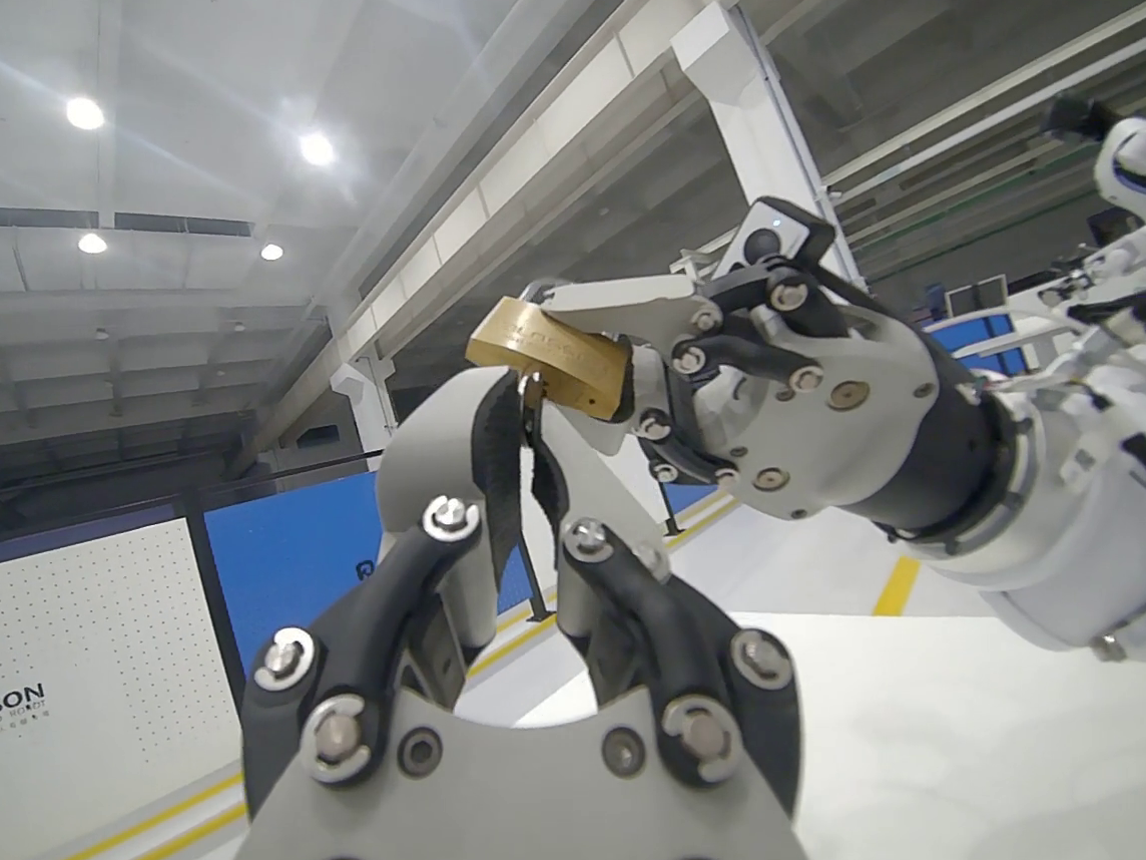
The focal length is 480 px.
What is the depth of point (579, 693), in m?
0.561
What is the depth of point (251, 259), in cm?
1007.7
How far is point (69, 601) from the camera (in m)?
1.469
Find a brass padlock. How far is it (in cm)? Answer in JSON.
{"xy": [584, 367], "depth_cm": 15.1}
